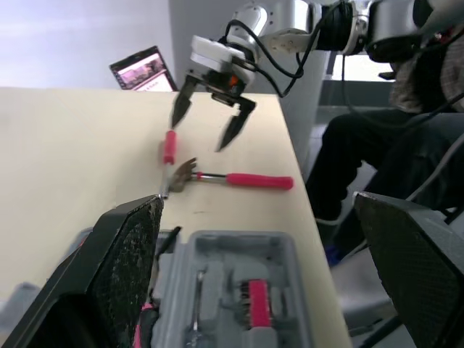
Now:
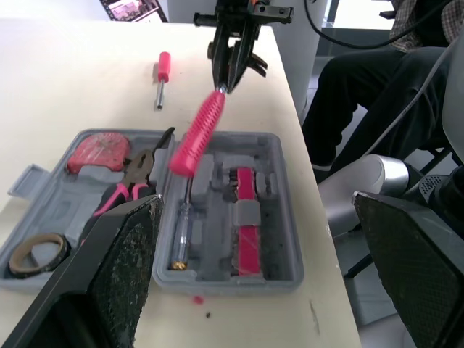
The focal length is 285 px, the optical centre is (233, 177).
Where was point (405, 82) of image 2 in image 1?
[411, 147]
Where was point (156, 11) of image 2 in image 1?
[163, 73]
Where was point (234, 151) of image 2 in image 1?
[245, 253]
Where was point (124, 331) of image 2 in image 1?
on the gripper
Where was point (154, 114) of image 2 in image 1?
hidden
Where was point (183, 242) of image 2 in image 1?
out of view
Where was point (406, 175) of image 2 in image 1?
hidden
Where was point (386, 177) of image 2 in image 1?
hidden
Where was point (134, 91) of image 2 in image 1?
[139, 173]
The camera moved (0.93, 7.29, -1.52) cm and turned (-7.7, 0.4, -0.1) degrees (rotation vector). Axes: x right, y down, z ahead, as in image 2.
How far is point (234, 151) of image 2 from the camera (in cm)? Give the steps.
Same point in image 1: (245, 253)
Lens distortion: small
With the camera's turn undone = (245, 253) rotated by (7.7, -0.4, 0.1) degrees = (243, 213)
Shift in y = 213 - 151 = 62 px
Pixels from centre = 213 - 177 = 36 px
Depth = (focal length × move down - pixels from centre × move ahead) / shift = (285 × 7.29 - 36 × (-1.52)) / 62 = (2077.65 - (-54.72)) / 62 = 2132.37 / 62 = 34.4 cm
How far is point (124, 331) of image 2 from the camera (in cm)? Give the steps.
Same point in image 1: it moves with the camera, so can't triangulate
Estimated depth ≈ 6.7 cm
